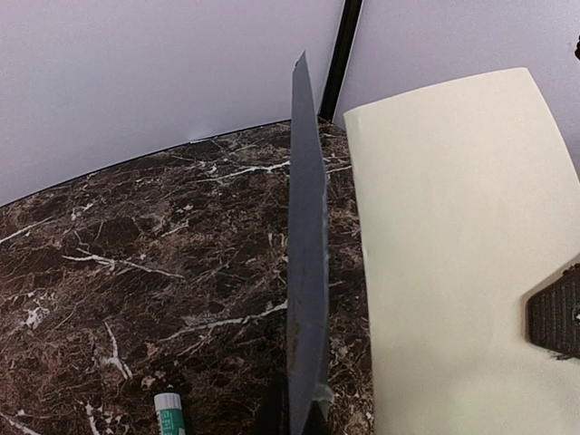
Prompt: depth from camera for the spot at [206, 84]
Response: 552 millimetres

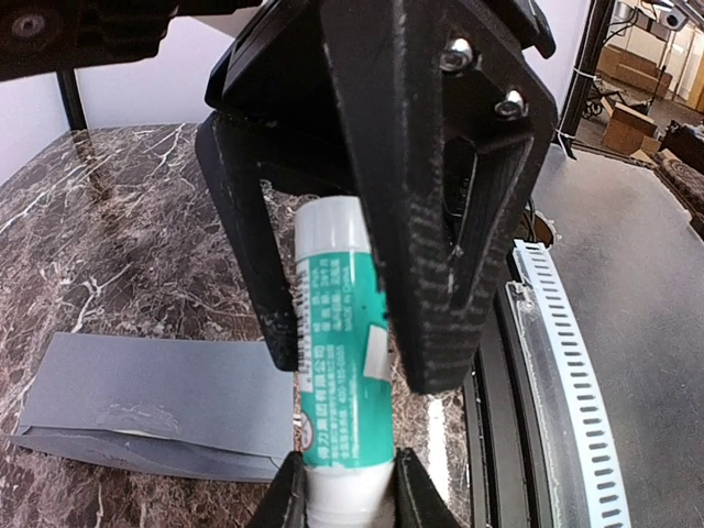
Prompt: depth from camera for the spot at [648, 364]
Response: 270 millimetres

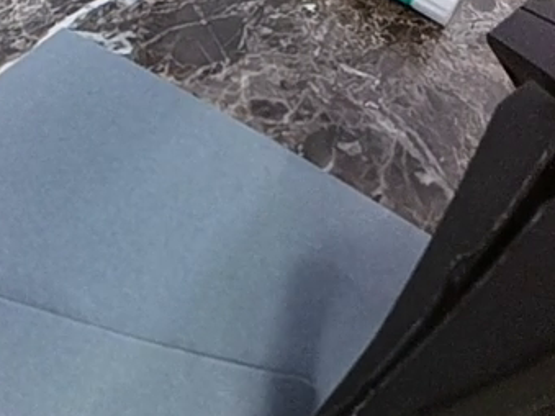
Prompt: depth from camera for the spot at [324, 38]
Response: 174 millimetres

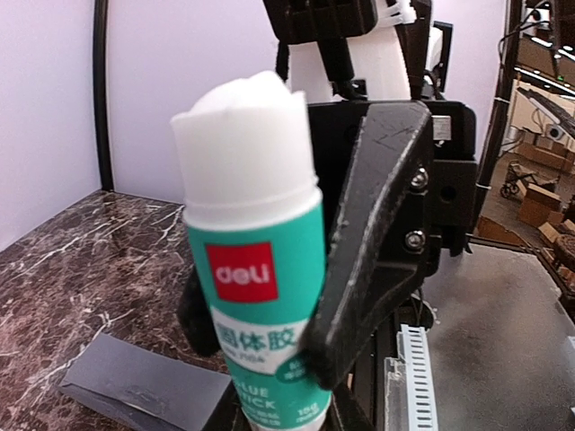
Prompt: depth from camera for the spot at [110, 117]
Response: 777 millimetres

